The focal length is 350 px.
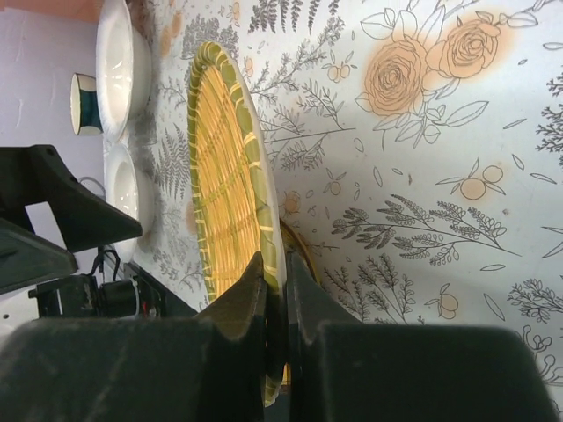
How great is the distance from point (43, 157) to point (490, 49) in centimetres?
33.4

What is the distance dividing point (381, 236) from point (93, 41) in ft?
2.67

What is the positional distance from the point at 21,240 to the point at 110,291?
1.223 ft

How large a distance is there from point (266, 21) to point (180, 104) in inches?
7.11

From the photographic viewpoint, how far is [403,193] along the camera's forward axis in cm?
19.6

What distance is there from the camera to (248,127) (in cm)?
11.5

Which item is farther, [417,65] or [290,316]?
[417,65]

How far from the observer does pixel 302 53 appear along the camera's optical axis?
252 millimetres

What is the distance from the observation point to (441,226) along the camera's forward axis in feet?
0.59

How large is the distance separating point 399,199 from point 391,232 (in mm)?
20

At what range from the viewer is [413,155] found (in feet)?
0.62

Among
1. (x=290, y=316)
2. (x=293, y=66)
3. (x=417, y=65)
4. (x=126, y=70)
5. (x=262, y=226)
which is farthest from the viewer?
(x=126, y=70)

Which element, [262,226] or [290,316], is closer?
[290,316]

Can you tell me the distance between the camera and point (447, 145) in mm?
175

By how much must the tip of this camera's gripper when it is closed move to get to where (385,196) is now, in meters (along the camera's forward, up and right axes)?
(0.056, 0.030, 0.063)

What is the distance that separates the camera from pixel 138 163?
564 mm

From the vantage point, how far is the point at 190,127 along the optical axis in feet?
0.76

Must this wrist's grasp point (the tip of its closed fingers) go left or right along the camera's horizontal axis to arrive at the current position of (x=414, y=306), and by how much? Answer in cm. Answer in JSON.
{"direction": "right", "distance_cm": 7.7}

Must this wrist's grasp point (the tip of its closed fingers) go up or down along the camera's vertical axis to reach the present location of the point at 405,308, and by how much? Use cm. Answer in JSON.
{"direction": "down", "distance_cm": 3.5}

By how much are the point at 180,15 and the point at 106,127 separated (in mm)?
242

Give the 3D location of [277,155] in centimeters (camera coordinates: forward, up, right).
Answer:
(28.2, 4.9, -0.3)

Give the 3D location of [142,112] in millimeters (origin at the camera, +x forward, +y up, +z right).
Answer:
(532, 159, -215)

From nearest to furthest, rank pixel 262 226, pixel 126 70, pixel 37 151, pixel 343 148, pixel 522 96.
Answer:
pixel 262 226, pixel 522 96, pixel 343 148, pixel 37 151, pixel 126 70

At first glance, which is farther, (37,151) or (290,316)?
(37,151)

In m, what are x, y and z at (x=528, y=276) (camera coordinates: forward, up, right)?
(0.151, -0.027, 0.109)

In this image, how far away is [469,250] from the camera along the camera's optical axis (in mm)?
170

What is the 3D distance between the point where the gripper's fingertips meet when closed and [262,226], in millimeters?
43
